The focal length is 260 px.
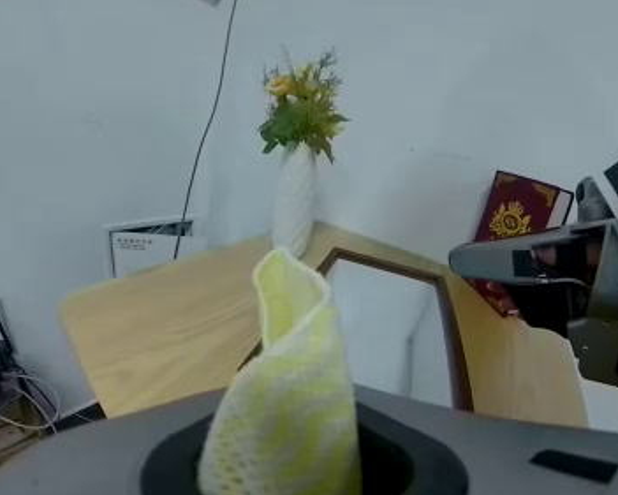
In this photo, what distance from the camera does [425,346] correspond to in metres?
0.231

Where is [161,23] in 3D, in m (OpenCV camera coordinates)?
(-0.416, -0.651, 0.563)

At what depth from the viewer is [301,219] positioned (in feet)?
1.458

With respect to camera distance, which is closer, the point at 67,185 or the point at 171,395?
the point at 171,395

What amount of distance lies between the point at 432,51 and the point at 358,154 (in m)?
0.292

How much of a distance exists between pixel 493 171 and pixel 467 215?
0.105 metres

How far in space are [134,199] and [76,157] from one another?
0.687ft

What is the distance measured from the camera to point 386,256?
561 mm

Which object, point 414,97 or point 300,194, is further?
point 414,97

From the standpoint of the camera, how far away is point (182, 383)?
8.19 inches

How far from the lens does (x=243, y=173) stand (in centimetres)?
84.1

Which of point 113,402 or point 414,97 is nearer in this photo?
point 113,402

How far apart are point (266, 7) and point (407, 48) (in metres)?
0.512

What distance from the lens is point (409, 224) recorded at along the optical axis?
595 millimetres

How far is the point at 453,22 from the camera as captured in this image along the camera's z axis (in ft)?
1.441

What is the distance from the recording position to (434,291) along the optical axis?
261 mm

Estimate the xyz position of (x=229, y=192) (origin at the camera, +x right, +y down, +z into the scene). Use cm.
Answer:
(-27.6, -19.2, 89.2)

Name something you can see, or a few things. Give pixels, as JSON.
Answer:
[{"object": "yellow mesh cloth", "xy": [291, 407]}]
